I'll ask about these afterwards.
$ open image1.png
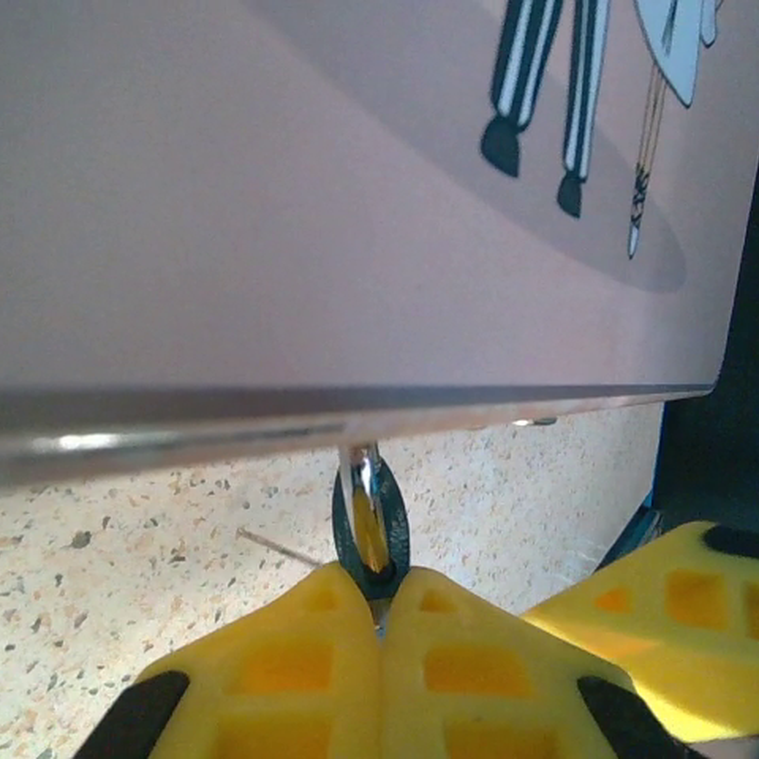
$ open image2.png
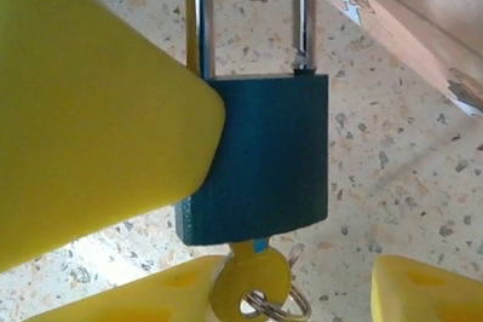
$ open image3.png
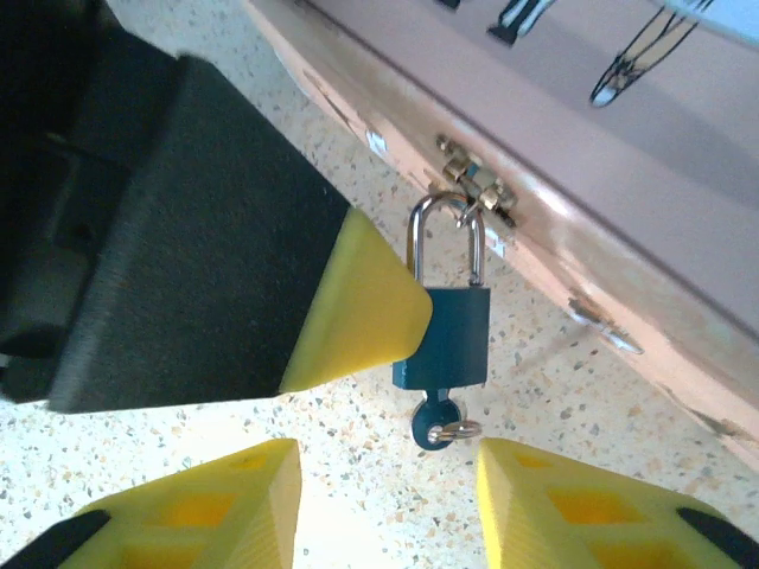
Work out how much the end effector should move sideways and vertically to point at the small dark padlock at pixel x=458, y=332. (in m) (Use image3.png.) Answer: right by 0.017 meters, then up by 0.012 meters
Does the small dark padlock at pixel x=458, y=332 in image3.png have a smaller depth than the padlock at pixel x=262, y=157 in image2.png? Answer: no
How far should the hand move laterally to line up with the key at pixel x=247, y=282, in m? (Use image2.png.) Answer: left by 0.009 meters
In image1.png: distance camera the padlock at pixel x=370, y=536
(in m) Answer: roughly 0.095 meters
